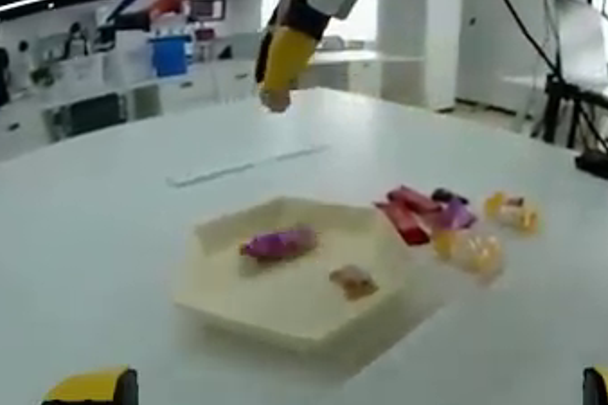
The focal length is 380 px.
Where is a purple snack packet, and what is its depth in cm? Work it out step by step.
Pixel: (277, 245)
Opposite edges: (241, 254), (315, 238)
Apparent size = √((315 - 241)² + (254 - 238)²) = 76 px
Physical size ≈ 7.8 cm
Depth = focal length × physical size / apparent size = 380 × 7.8 / 76 = 39.0 cm
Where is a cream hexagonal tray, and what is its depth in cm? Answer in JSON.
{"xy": [218, 296], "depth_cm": 30.4}
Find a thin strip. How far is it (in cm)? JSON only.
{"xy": [245, 162], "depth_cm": 62.6}
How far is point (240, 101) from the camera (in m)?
1.139
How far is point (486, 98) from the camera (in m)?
4.773
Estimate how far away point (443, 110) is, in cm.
469.2
